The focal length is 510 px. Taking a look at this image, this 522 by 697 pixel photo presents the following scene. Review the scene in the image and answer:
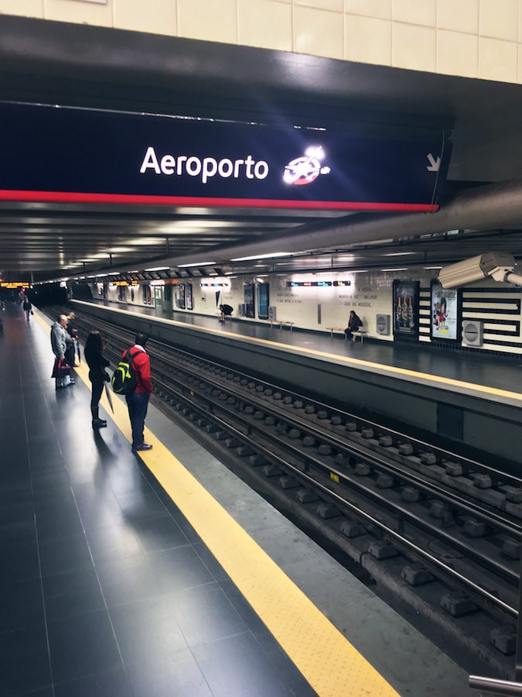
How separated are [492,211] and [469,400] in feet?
17.1

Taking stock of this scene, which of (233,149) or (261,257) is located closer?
(233,149)

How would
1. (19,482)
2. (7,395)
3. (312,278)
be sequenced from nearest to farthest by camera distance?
(19,482)
(7,395)
(312,278)

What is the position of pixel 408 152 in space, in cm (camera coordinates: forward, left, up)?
(341, -99, 130)

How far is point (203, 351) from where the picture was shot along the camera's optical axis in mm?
20719

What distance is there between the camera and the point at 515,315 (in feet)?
37.1

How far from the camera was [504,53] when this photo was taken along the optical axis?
297cm

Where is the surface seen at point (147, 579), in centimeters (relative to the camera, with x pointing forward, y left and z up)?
(385, 86, -174)

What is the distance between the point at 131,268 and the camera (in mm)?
16359

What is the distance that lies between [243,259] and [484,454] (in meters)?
6.57

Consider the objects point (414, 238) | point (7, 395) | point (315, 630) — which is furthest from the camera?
point (7, 395)

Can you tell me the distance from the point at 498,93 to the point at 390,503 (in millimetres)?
4073

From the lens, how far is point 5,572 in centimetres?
394

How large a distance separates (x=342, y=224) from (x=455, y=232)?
1960 millimetres

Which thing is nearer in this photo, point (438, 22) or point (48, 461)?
point (438, 22)

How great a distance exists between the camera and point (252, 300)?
2291cm

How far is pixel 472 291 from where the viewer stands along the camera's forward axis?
12297mm

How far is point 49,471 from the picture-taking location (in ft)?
20.0

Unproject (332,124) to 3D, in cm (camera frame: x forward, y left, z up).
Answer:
(325, -46, 143)

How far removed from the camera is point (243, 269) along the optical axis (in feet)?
58.6

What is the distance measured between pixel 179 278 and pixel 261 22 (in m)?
18.1

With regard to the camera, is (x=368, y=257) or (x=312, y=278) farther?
(x=312, y=278)

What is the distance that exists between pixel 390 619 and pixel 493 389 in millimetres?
6097
